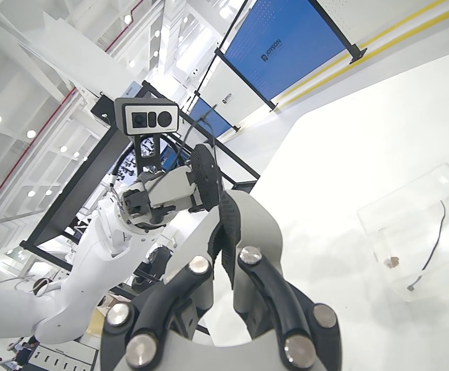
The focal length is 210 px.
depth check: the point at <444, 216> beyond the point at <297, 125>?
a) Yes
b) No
b

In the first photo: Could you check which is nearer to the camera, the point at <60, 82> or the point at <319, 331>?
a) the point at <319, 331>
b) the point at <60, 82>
a

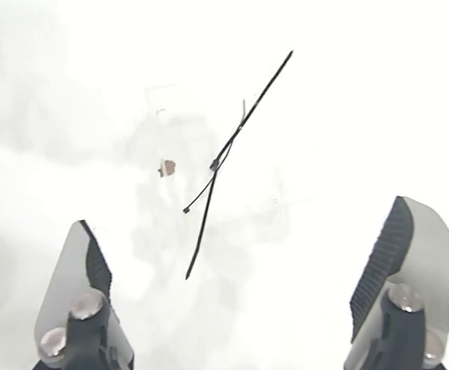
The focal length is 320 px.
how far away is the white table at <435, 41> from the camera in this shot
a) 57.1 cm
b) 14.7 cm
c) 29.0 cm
c

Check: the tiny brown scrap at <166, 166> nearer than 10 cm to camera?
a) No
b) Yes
a

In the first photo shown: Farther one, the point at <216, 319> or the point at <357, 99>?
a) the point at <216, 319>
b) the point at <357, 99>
b

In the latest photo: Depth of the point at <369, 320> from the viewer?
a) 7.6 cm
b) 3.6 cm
a

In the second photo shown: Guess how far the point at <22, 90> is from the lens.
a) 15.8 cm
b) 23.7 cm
b

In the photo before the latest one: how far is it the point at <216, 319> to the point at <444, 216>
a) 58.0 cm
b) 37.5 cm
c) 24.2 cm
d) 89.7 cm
b

